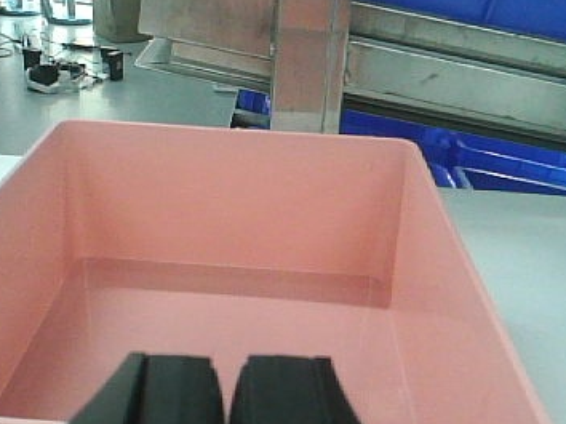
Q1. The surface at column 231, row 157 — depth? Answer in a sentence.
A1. The range from the camera to the surface at column 231, row 157 is 20.3 in.

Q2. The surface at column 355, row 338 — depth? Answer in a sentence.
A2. The range from the camera to the surface at column 355, row 338 is 18.8 in.

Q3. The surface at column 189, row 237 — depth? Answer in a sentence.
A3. The range from the camera to the surface at column 189, row 237 is 21.1 in.

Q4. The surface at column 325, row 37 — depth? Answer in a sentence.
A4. The range from the camera to the surface at column 325, row 37 is 27.1 in.

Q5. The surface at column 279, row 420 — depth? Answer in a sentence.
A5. The range from the camera to the surface at column 279, row 420 is 3.6 in.

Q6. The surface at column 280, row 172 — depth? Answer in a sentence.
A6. The range from the camera to the surface at column 280, row 172 is 20.4 in.

